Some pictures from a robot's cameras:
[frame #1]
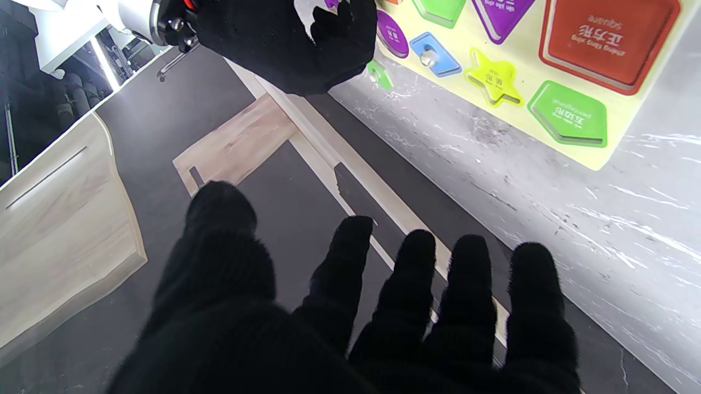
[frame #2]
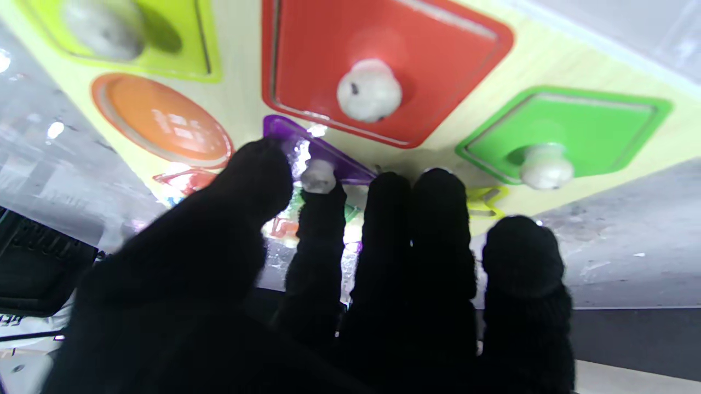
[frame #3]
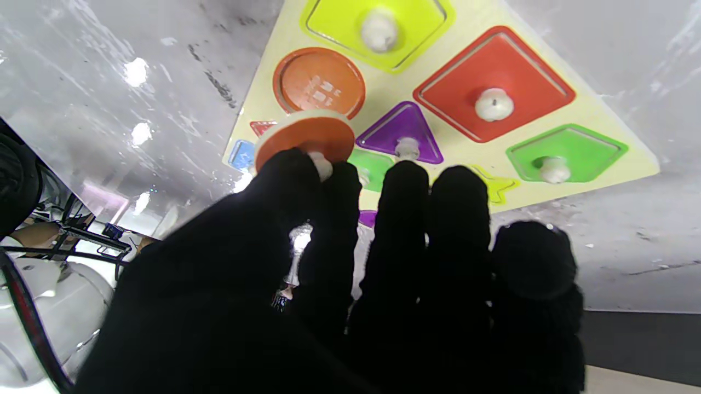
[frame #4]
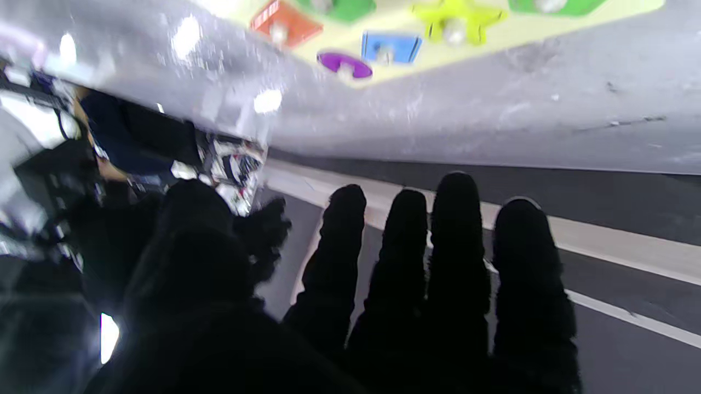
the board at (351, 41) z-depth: 21.5 cm
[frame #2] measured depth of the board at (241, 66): 7.7 cm
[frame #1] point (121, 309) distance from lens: 70.0 cm
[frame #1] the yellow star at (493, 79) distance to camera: 20.6 cm
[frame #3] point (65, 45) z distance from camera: 17.2 cm
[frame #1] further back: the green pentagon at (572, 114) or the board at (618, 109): the green pentagon
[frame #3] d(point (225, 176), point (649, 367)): 50.8 cm
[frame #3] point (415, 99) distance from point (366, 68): 2.7 cm
